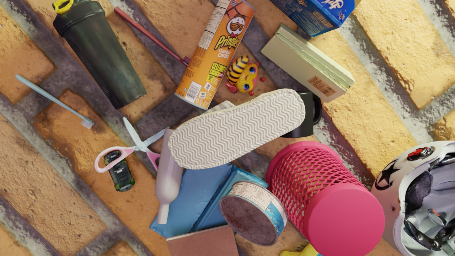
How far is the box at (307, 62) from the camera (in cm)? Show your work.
Edge pixels: (271, 38), (345, 93)
Physical size ~ 18.7 cm
Size in the image = sqrt((345 - 271)**2 + (93 - 38)**2) = 92 px
Focal length ~ 330 px
Depth = focal length * physical size / size in the image = 330 * 18.7 / 92 = 67.1 cm
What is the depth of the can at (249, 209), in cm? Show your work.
Edge pixels: (221, 198), (277, 240)
Physical size ~ 13.5 cm
Size in the image = sqrt((277 - 221)**2 + (240 - 198)**2) = 70 px
Depth = focal length * physical size / size in the image = 330 * 13.5 / 70 = 63.6 cm
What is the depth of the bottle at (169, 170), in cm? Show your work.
Edge pixels: (173, 129), (159, 223)
Physical size ~ 19.8 cm
Size in the image = sqrt((173 - 159)**2 + (223 - 129)**2) = 95 px
Depth = focal length * physical size / size in the image = 330 * 19.8 / 95 = 68.8 cm
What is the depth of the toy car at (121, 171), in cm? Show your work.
Edge pixels: (111, 151), (127, 190)
Physical size ~ 8.9 cm
Size in the image = sqrt((127 - 111)**2 + (190 - 151)**2) = 42 px
Depth = focal length * physical size / size in the image = 330 * 8.9 / 42 = 69.9 cm
